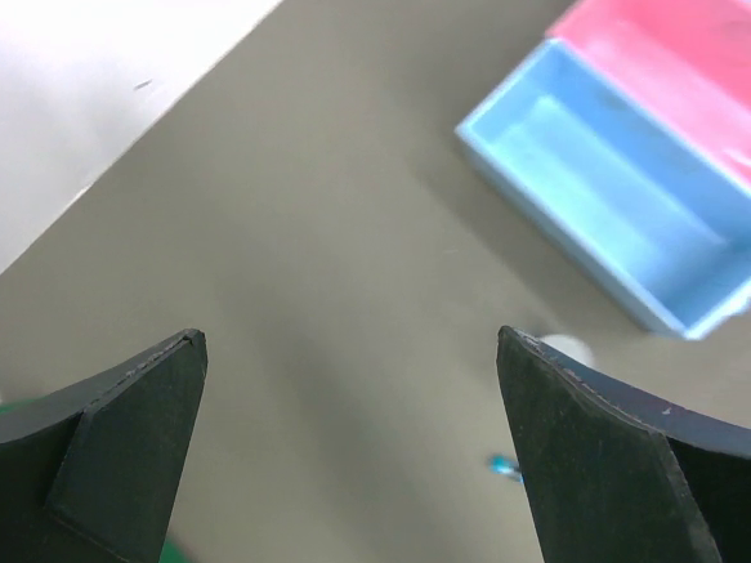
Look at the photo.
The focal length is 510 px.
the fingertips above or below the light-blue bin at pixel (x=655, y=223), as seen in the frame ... Below
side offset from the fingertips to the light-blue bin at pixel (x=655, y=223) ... Right by 8 inches
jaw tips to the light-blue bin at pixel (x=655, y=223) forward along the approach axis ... 6 inches
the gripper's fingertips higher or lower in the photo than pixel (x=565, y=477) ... Higher
